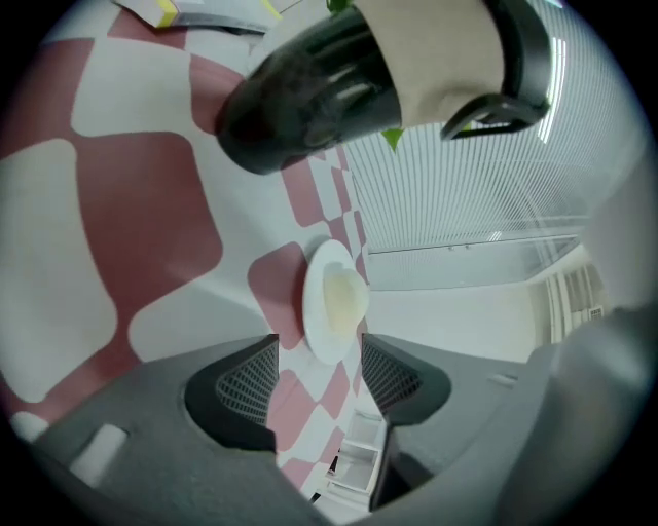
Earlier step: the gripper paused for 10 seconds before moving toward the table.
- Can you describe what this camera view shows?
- A gripper's two dark, textured fingertips point toward a table with a red and white checked covering, where a white dish holds something pale. A shiny black object with a beige band is near the top of the view. Behind the table is a bright room with white walls and a ribbed ceiling.
- Depth-wise, the spot at pixel <422, 277> or the spot at pixel <301, 375>: which comes first?
- the spot at pixel <301, 375>
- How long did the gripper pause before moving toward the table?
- It paused for 10 seconds.
- How far is the spot at pixel <329, 145> from the plate at <318, 298>? Round it.
- 5 in
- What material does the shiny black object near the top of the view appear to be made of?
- Its black part looks like glossy plastic or glass.
- So how far away from us is the plate at <318, 298> in this picture? Round it.
- 6 in
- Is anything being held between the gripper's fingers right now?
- No, the fingers are open and nothing is gripped between them.
- Depth check: is the spot at pixel <329, 145> in front of the spot at pixel <437, 336> from the camera's point of view?
- yes
